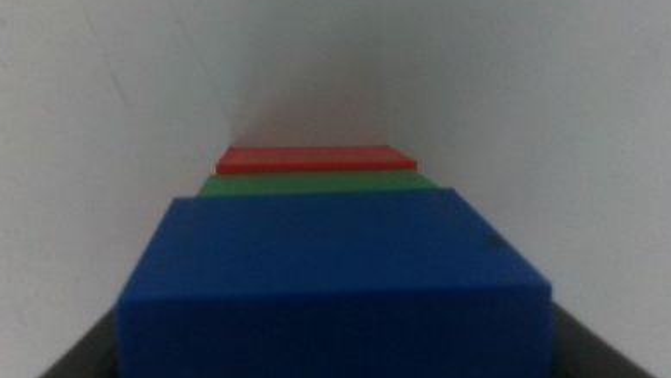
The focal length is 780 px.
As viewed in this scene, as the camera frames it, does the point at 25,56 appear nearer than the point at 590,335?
No

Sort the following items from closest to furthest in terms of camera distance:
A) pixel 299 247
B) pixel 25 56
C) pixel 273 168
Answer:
pixel 299 247 < pixel 273 168 < pixel 25 56

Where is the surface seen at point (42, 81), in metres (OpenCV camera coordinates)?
(-0.089, -0.033, 0.234)

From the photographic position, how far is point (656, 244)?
247 mm

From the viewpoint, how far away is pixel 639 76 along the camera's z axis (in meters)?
0.240

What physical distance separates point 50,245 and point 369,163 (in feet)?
0.341

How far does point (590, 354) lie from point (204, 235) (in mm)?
66

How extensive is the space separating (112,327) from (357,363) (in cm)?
3.5

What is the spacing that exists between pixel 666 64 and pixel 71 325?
200 millimetres

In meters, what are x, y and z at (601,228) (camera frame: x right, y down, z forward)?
(0.082, 0.012, 0.246)

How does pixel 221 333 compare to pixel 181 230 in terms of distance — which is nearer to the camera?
pixel 221 333

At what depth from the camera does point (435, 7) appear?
0.773ft

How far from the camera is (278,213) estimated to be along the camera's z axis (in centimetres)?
14.8

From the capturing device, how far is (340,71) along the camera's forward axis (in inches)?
9.32

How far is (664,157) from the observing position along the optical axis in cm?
24.4

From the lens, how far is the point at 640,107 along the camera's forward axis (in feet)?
0.793

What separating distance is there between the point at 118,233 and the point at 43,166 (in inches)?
1.20

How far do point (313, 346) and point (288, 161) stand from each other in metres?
0.118

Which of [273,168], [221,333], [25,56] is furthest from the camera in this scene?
[25,56]

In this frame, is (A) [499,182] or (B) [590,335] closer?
(B) [590,335]

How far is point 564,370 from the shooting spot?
9.3 centimetres

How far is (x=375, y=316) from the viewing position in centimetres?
9.8

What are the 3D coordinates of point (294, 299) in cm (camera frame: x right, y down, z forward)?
(-0.5, 1.4, 9.7)
